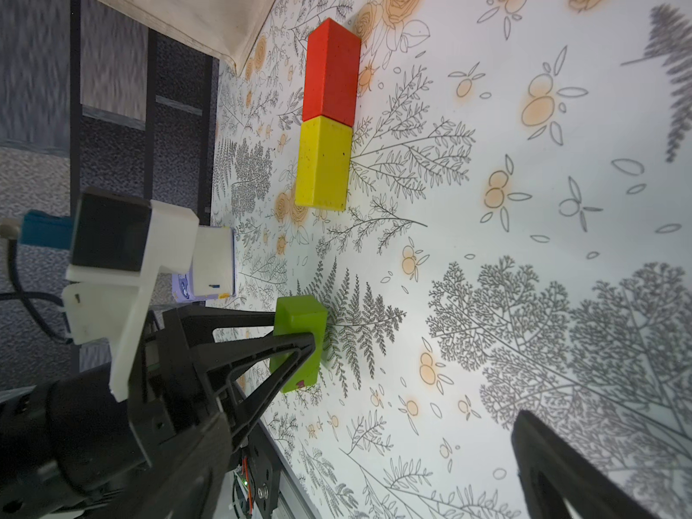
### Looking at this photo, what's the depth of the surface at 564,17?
I'd say 11.2cm.

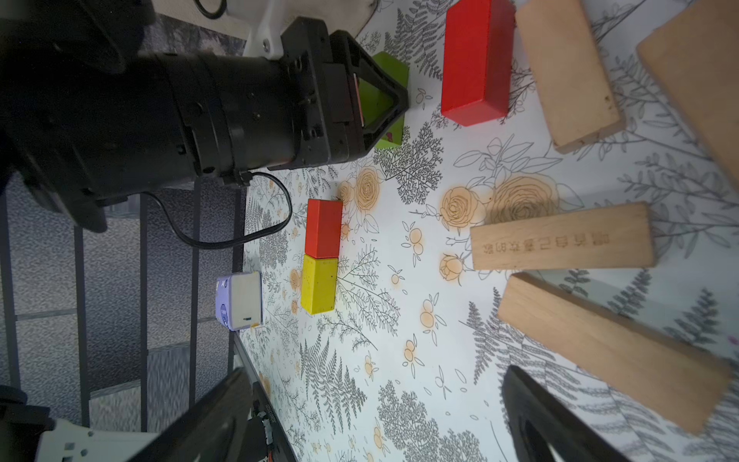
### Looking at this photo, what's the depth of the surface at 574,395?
I'd say 13.0cm.

